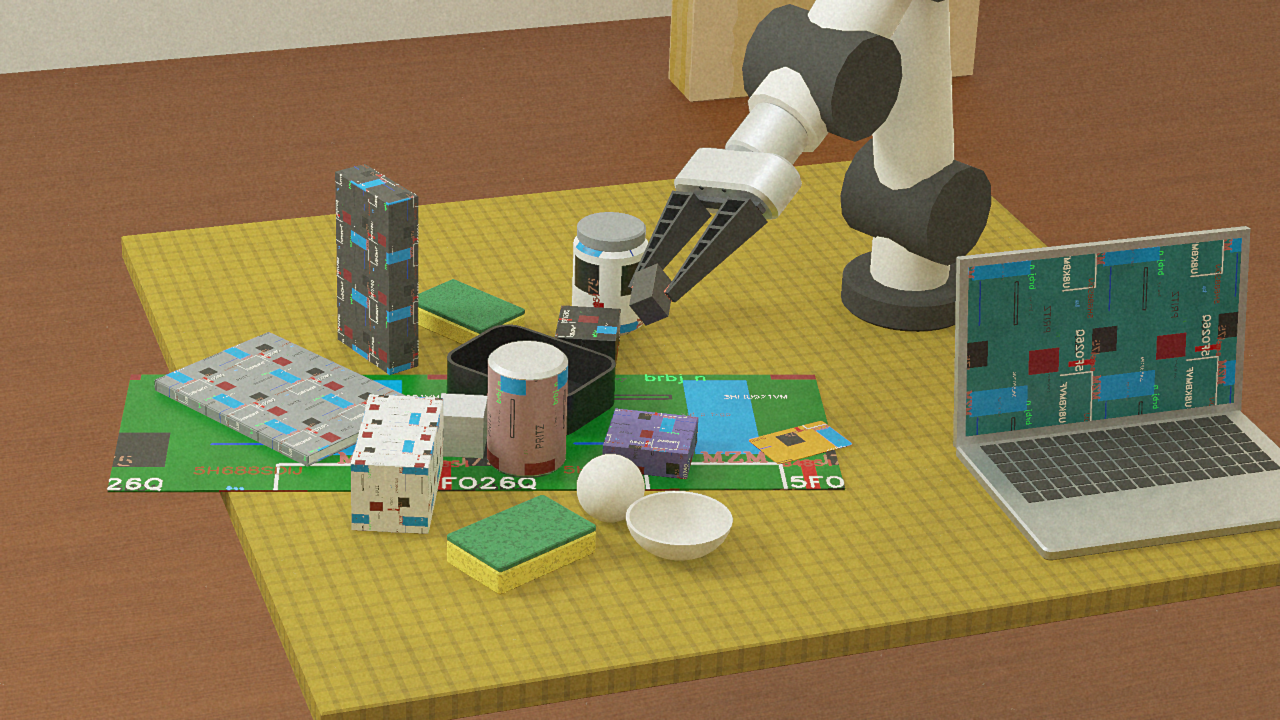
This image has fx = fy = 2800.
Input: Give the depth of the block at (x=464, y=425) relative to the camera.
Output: 2.63 m.
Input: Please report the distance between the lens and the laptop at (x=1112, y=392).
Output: 2.71 m.
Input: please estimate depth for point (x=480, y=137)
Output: 5.08 m.
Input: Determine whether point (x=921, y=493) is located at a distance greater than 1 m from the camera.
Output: Yes.
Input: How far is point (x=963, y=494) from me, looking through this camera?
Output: 2.62 m.
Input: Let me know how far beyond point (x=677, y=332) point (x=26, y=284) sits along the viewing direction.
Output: 1.57 m.
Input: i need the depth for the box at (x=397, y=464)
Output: 2.49 m.
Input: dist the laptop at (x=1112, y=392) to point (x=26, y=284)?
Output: 2.27 m.
